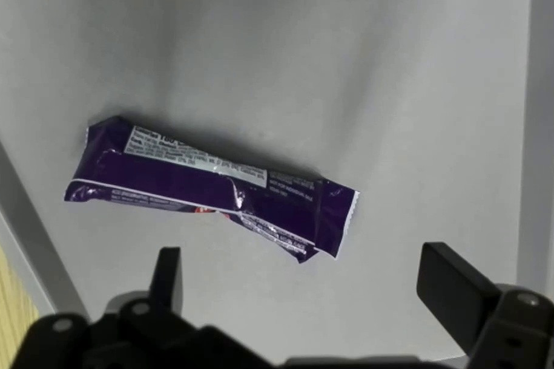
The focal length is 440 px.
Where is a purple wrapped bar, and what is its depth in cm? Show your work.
Position in the image: (207, 182)
Edges: (82, 155), (347, 225)
Size in the image = sqrt((347 - 82)^2 + (225 - 155)^2) = 274 px
Real size: about 14.2 cm
Distance = focal length * real size / size in the image = 440 * 14.2 / 274 = 22.8 cm
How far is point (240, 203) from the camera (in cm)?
21.0
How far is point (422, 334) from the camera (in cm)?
29.4
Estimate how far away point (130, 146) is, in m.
0.213
